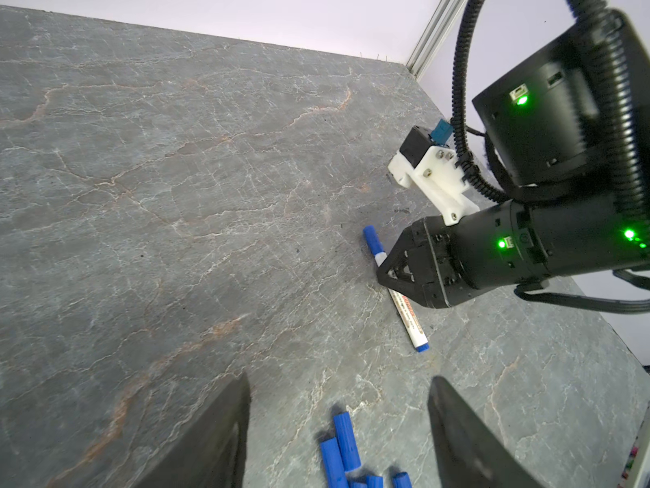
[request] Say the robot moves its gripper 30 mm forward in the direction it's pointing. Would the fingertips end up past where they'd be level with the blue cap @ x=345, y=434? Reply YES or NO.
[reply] NO
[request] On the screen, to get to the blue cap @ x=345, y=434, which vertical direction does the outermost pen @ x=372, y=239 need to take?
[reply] Down
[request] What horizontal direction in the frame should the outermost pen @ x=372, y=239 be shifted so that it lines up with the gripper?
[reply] Left
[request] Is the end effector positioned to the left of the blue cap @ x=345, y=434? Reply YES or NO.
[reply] YES
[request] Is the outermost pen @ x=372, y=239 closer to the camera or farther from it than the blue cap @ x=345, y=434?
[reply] Farther
